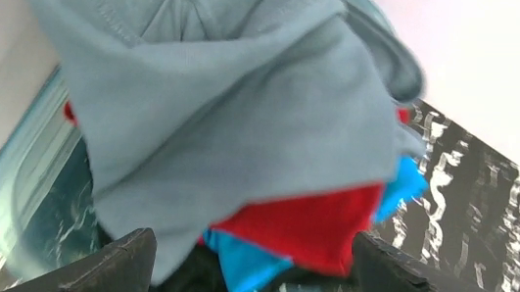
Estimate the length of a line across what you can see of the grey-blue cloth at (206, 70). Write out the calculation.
Real size ≈ 18.8 cm
Endpoints: (79, 125), (346, 12)
Apparent size = sqrt((346 - 79)^2 + (125 - 12)^2) = 290 px
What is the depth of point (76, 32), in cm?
19.1
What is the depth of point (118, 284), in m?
0.11
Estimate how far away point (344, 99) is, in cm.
23.4
